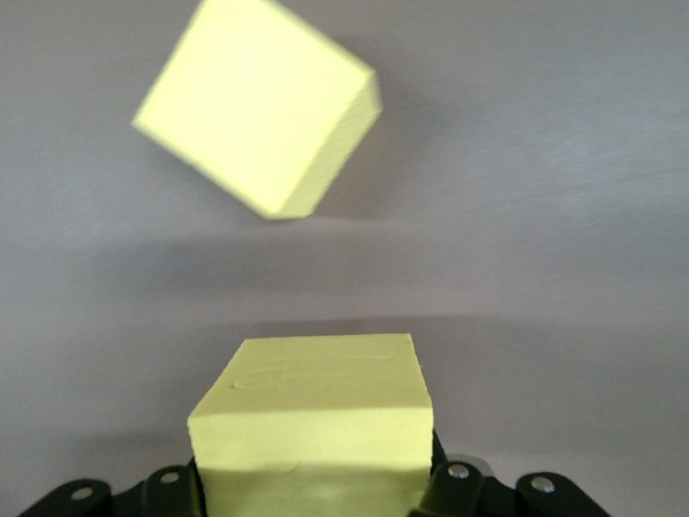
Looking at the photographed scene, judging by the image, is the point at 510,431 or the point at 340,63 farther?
the point at 510,431

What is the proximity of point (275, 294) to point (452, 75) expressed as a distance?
0.13 metres

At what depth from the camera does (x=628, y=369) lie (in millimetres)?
205

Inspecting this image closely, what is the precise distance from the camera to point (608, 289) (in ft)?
0.66

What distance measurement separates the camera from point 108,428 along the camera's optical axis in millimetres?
240

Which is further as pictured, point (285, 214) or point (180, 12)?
point (180, 12)

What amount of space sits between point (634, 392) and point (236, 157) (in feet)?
0.68

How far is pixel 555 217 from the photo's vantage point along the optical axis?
0.20 meters

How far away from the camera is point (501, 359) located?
8.32 inches

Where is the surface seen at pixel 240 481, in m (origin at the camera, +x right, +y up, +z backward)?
(-0.026, -0.056, -0.110)

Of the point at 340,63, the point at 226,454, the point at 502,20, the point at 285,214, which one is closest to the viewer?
the point at 226,454

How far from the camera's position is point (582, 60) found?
0.19 meters

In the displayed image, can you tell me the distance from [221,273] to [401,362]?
121mm

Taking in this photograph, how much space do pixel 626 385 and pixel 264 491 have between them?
181mm

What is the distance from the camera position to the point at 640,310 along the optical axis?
20.1cm

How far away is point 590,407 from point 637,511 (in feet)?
0.19

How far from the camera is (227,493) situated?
0.11 meters

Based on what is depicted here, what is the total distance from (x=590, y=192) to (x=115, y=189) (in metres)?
0.23

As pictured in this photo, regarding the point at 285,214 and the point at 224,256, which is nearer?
the point at 285,214

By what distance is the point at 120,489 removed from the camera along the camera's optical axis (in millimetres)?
242

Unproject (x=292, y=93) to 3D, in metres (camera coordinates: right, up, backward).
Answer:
(-0.018, 0.055, -0.151)

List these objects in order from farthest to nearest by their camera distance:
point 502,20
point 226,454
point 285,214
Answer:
point 502,20 → point 285,214 → point 226,454

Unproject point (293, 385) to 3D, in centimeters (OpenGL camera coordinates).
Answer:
(-1.4, -3.5, -12.3)
